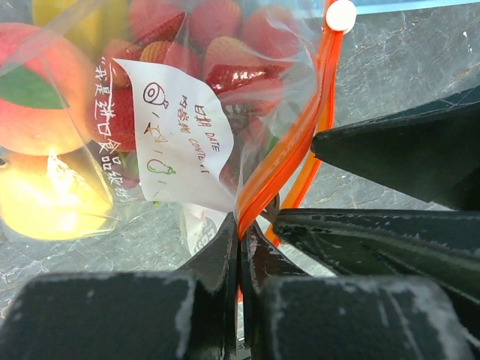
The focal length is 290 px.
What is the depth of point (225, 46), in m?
0.165
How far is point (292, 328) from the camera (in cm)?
3.0
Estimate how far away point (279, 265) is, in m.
0.082
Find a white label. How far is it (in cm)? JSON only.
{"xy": [184, 136], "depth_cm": 14.7}
